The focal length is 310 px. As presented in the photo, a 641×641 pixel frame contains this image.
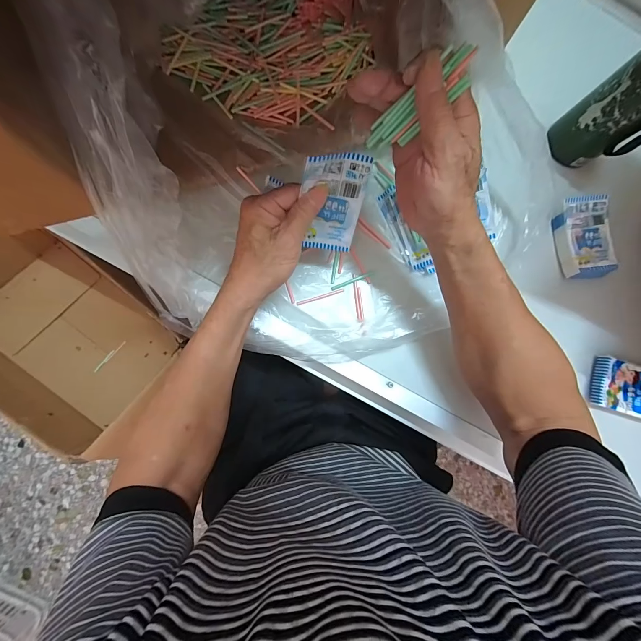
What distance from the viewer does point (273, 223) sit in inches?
11.33

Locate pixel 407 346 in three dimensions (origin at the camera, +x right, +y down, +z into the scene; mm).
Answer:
(114, 34, 399)

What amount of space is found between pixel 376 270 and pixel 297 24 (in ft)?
1.071

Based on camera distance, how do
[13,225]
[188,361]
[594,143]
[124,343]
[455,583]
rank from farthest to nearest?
1. [124,343]
2. [594,143]
3. [13,225]
4. [188,361]
5. [455,583]

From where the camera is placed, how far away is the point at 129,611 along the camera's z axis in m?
0.183

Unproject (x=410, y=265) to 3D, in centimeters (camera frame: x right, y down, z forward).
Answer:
(11.9, -7.3, 40.7)

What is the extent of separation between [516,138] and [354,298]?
26.0 cm

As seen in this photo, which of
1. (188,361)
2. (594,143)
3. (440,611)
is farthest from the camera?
(594,143)

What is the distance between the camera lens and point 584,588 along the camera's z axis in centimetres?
17.7

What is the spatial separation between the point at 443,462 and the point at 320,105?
1.191 metres

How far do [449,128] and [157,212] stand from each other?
0.282m

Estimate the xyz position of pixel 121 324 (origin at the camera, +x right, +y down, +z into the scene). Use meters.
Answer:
(-0.473, 0.008, 0.725)

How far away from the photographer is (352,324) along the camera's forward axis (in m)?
0.396

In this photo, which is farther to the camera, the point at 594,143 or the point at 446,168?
the point at 594,143

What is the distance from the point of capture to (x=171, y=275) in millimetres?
365

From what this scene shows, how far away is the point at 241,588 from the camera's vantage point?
21.9 cm

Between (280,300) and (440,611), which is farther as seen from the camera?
(280,300)

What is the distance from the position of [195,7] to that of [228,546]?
47.5cm

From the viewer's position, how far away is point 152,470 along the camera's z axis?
0.277 meters

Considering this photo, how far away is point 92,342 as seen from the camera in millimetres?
711

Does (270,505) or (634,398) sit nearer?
(270,505)

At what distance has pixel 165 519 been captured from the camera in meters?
0.256

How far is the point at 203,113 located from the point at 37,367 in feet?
2.188
